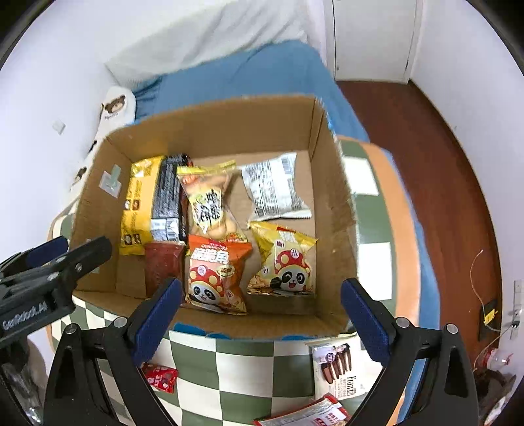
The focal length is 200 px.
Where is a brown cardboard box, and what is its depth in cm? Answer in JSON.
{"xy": [261, 127], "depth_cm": 25.4}
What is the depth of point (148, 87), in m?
1.119
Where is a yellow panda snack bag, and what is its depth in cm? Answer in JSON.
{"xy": [284, 274], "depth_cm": 20.3}
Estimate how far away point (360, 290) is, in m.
0.091
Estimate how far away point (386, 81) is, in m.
1.321
